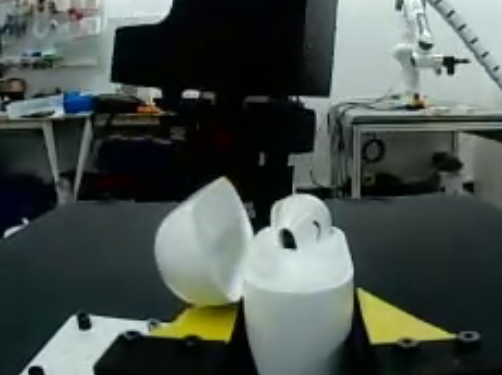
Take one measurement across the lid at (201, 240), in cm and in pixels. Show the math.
Physical span: about 2.7 cm
Opposite edges: (183, 203), (232, 301)
Apparent span = sqrt((232 - 183)^2 + (301 - 203)^2) = 110 px
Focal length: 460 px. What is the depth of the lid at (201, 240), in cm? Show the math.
Distance from the camera = focal length * physical span / apparent span = 460 * 2.7 / 110 = 11.3 cm
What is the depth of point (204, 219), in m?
0.111
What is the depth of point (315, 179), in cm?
333.2
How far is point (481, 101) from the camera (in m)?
3.089
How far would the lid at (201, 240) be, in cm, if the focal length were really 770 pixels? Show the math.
Distance from the camera = focal length * physical span / apparent span = 770 * 2.7 / 110 = 18.9 cm
